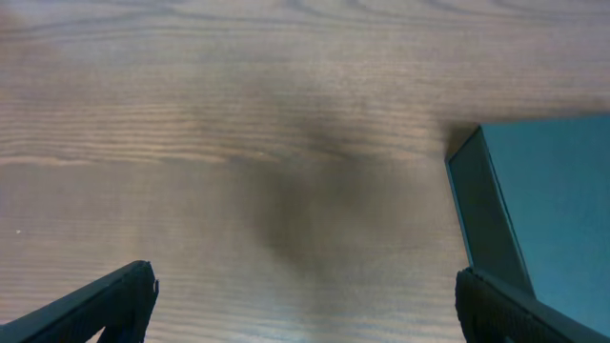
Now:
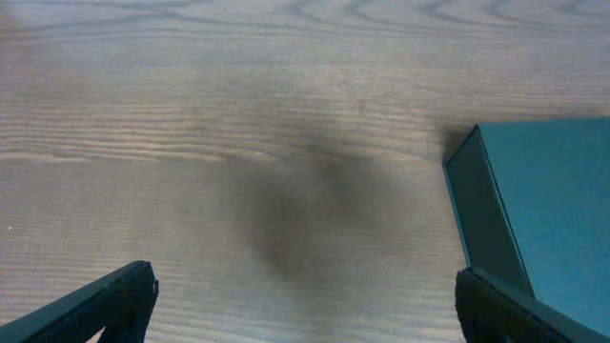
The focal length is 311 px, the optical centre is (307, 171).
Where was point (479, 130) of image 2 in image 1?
[482, 130]
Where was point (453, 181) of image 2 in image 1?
[455, 179]
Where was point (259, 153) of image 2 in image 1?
[261, 153]
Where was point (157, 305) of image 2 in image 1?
[162, 305]
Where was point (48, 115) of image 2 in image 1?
[49, 118]
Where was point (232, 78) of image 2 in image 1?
[232, 76]
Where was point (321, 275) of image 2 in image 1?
[325, 275]
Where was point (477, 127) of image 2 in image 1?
[479, 127]
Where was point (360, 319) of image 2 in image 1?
[364, 317]
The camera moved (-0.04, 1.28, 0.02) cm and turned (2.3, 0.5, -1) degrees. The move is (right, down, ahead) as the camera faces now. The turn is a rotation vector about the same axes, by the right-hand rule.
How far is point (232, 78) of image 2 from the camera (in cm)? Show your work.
In image 1: (232, 76)
Lens distortion: small
With the camera's turn undone = (232, 76) rotated by (-2.3, -0.5, 1) degrees = (232, 88)
Shift in y = 88 - 78 = 10 px
Pixels from centre = 88 - 171 = -83 px
Depth = (focal length · move down - pixels from centre · move ahead) / shift = (311 · 1.28 - (-83) · 0.02) / 10 = (398.08 - (-1.66)) / 10 = 399.74 / 10 = 40.0 cm
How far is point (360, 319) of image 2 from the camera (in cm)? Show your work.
In image 1: (364, 317)
Lens distortion: small
With the camera's turn undone = (364, 317) rotated by (-2.3, -0.5, 1) degrees = (360, 333)
Shift in y = 333 - 319 = 14 px
Pixels from centre = 333 - 171 = 162 px
Depth = (focal length · move down - pixels from centre · move ahead) / shift = (311 · 1.28 - 162 · 0.02) / 14 = (398.08 - 3.24) / 14 = 394.84 / 14 = 28.2 cm
